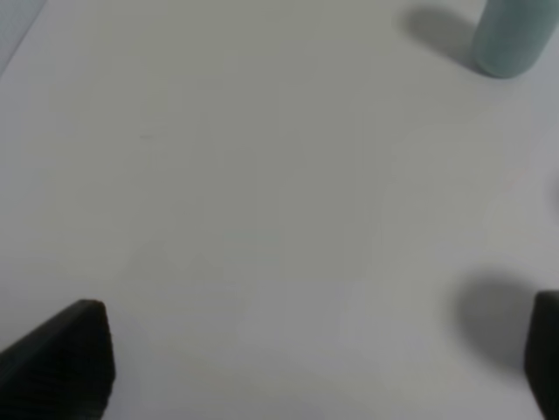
Depth of the teal cup at pixel (515, 36) from the viewer? -> 34.1 centimeters.
Tell me the distance from the camera to the spot at pixel (503, 39). -> 34.9 centimeters.
Range to the spot at pixel (2, 290)? -> 31.3 centimeters.
What's the camera depth reading for the spot at pixel (128, 318)? -> 30.4 centimeters.
Depth to the spot at pixel (276, 26), please. -> 40.8 centimeters.
Say the depth of the spot at pixel (377, 201). -> 33.1 centimeters.
Estimate the distance from the camera to the spot at pixel (303, 277). -> 31.0 centimeters.
distance from camera to the spot at pixel (453, 310)? -> 29.6 centimeters.
